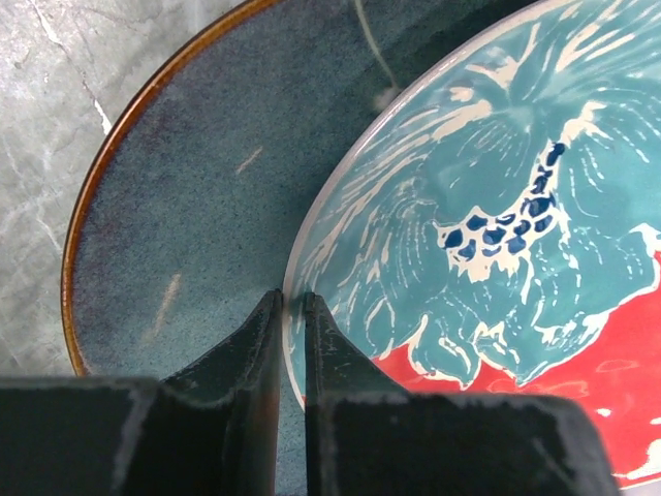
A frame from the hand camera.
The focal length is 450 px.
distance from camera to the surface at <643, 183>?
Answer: 15.0 cm
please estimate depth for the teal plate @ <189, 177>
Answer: 12.1 cm
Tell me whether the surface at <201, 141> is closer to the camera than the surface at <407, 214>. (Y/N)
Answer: Y
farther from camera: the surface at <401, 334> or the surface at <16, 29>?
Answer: the surface at <401, 334>
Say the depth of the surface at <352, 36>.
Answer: 11.6 cm
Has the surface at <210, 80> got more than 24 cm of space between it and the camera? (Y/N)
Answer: N
